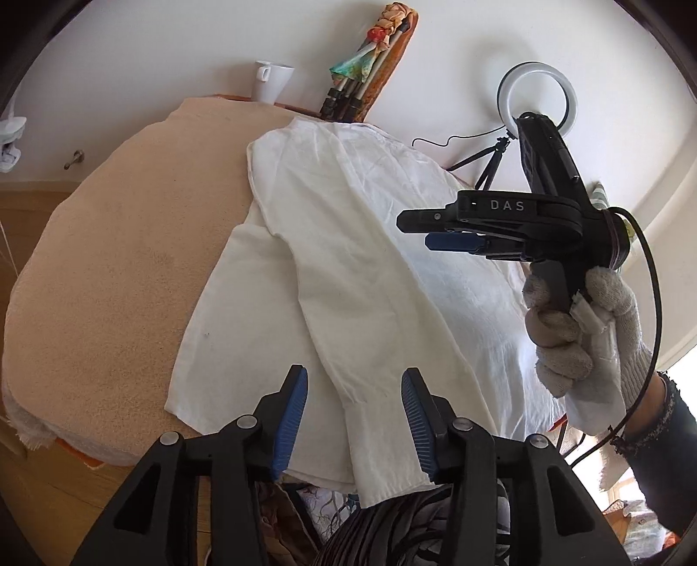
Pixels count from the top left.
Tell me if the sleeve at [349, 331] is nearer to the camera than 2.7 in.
no
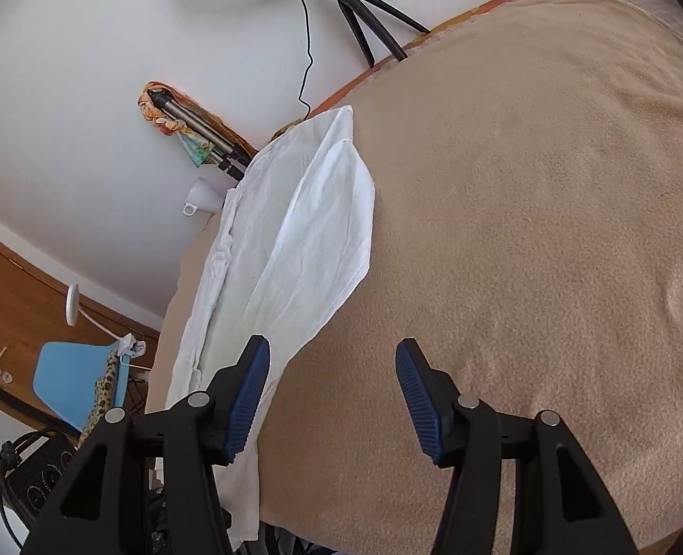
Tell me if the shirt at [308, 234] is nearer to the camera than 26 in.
yes
